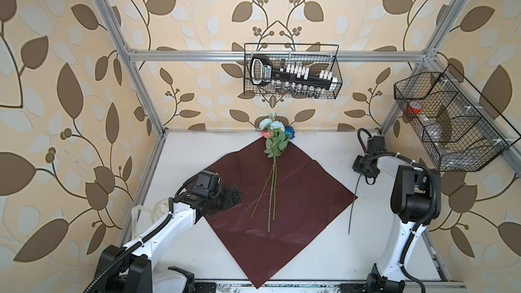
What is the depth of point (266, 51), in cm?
94.2
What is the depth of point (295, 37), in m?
0.90
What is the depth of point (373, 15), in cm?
83.3
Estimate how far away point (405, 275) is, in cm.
62.6
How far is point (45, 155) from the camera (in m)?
0.60
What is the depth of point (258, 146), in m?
1.16
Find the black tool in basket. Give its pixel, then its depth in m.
(262, 73), 0.881 m
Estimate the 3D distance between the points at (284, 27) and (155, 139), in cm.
85.6
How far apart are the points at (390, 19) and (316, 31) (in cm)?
26.0
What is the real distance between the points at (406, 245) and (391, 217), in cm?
7.4
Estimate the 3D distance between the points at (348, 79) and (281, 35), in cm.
36.6
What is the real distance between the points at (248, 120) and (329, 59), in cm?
48.8
